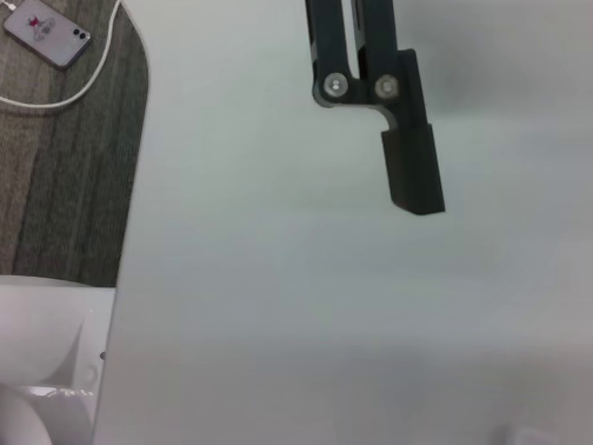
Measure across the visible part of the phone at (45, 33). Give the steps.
Physical size ≈ 7.3 cm
Edge pixels: (34, 51), (60, 14)
Apparent size = √((60 - 34)² + (51 - 14)²) = 45 px
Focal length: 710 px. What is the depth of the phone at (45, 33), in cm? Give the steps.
Distance = focal length · physical size / apparent size = 710 · 7.3 / 45 = 115.2 cm
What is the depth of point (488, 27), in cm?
24.7
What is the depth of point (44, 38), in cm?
116.4
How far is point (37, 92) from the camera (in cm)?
114.9
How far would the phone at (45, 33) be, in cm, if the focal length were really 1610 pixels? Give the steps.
Distance = focal length · physical size / apparent size = 1610 · 7.3 / 45 = 261.2 cm
